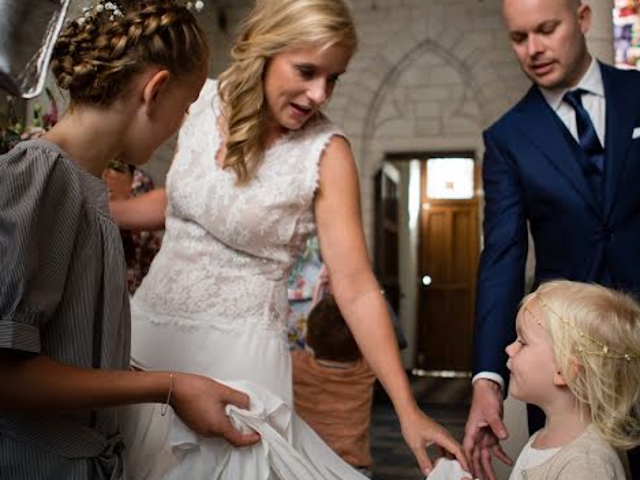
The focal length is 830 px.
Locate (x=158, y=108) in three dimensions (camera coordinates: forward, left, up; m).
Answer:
(1.50, 0.29, 0.24)

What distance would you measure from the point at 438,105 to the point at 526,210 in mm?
7816

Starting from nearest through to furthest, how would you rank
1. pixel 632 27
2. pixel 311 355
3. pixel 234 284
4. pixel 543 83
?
pixel 234 284 < pixel 543 83 < pixel 311 355 < pixel 632 27

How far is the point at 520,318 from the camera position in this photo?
1723 millimetres

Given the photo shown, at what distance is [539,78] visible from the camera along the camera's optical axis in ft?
6.98

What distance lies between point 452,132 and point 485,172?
765cm

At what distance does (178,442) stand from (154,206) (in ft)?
3.10

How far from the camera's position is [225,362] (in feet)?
5.63

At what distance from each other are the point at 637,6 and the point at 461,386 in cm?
567

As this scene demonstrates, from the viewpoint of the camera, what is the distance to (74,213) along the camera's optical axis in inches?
53.0

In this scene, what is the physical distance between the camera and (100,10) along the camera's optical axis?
1508 millimetres

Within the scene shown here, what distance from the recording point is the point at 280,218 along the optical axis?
180cm

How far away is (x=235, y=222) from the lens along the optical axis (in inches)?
70.4

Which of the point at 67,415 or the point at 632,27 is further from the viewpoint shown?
the point at 632,27

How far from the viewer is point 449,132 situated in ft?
32.0

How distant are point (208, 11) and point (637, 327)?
29.4ft

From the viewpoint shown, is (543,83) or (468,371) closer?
(543,83)

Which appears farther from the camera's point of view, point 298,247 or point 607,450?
point 298,247

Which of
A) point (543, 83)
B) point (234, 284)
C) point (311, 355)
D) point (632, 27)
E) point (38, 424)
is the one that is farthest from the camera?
point (632, 27)

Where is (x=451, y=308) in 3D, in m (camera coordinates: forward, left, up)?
(12.58, -2.00, -1.05)

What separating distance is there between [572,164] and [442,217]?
433 inches

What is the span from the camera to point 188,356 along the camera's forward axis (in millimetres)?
1742

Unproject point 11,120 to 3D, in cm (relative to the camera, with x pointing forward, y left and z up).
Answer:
(438, 160, 63)
